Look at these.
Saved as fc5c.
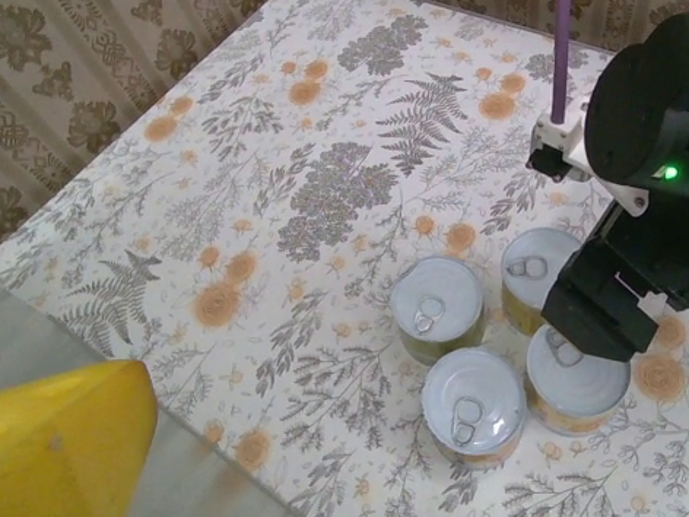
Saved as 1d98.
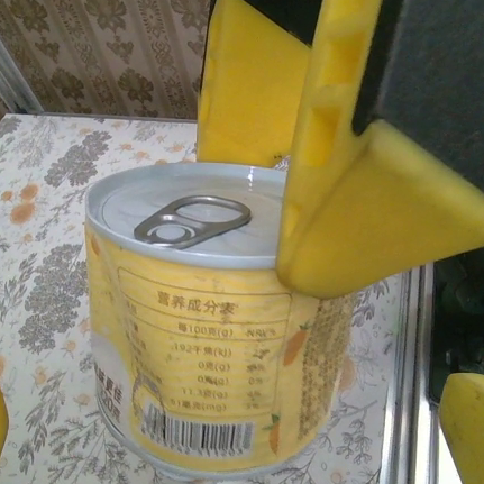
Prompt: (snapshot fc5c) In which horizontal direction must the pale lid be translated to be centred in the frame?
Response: Left.

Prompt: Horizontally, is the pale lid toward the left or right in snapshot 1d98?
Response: Left.

